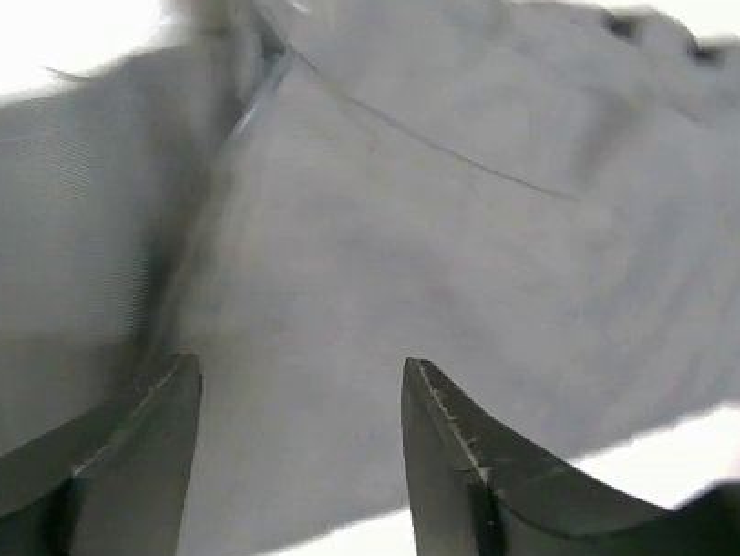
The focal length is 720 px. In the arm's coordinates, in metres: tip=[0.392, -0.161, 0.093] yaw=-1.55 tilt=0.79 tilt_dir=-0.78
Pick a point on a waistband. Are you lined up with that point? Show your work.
Waistband: at (356, 51)
Going straight down, the gripper lands at: (176, 291)
Error right in the picture ≈ 0.054 m
Error up in the picture ≈ 0.061 m
Picture right, in the arm's axes = (cos(yaw), sin(yaw)) = (cos(-1.55), sin(-1.55)) = (0.021, -1.000)
Picture up, in the arm's axes = (-sin(yaw), cos(yaw)) = (1.000, 0.021)
Move = error right × picture right + error up × picture up = 0.054 × (0.021, -1.000) + 0.061 × (1.000, 0.021) = (0.062, -0.053) m
New position = tip + move = (0.392, -0.161) + (0.062, -0.053) = (0.454, -0.214) m
Distance to move = √(0.062² + (-0.053)²) = 0.082 m
Lined up (within 0.02 m)? 0.082 ≥ 0.02, so no
